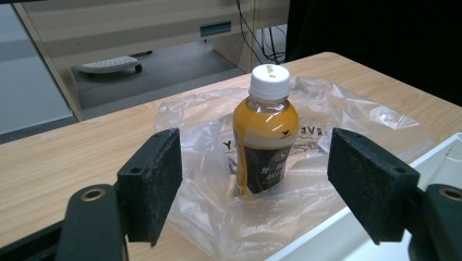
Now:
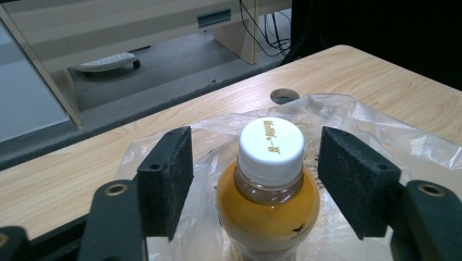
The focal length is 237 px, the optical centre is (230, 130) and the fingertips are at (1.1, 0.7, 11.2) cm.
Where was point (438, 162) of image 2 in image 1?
[388, 125]
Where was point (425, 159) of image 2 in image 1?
[380, 123]
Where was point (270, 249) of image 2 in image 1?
[267, 146]
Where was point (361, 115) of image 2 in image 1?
[335, 93]
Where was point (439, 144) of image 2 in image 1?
[390, 112]
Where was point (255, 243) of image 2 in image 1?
[255, 142]
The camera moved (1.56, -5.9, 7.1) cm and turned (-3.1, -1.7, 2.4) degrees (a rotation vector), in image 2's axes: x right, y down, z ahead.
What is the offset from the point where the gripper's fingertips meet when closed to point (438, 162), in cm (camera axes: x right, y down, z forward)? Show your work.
Same point in image 1: (388, 125)
Lens distortion: small
Corrected for the turn = (388, 125) rotated by (3.1, 1.7, -2.4) degrees = (398, 105)
Shift in y = 105 - 162 = -57 px
Pixels from centre = 105 - 130 = -25 px
Depth = (focal length * move down - pixels from centre * move ahead) / shift = (237 * (-5.9) - (-25) * 7.1) / (-57) = (-1398.3 - (-177.5)) / (-57) = -1220.8 / (-57) = 21.4 cm
Right of the camera ~ 19.1 cm
Down from the camera ~ 3.0 cm
From the fingertips = (right, down, depth) - fingertips = (19.1, 3.0, 21.4) - (1.1, 0.7, 11.2) = (18.0, 2.3, 10.2) cm
Is that point where the fingertips would close? no
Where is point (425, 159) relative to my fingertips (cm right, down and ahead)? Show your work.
Same point in image 1: (380, 123)
Lens distortion: small
Corrected for the turn = (380, 123) rotated by (3.1, 1.7, -2.4) degrees = (390, 103)
Shift in y = 103 - 159 = -56 px
Pixels from centre = 103 - 130 = -27 px
Depth = (focal length * move down - pixels from centre * move ahead) / shift = (237 * (-5.9) - (-27) * 7.1) / (-56) = (-1398.3 - (-191.7)) / (-56) = -1206.6 / (-56) = 21.5 cm
Right of the camera ~ 17.9 cm
Down from the camera ~ 2.7 cm
From the fingertips = (right, down, depth) - fingertips = (17.9, 2.7, 21.5) - (1.1, 0.7, 11.2) = (16.8, 2.0, 10.3) cm
Is that point where the fingertips would close? no
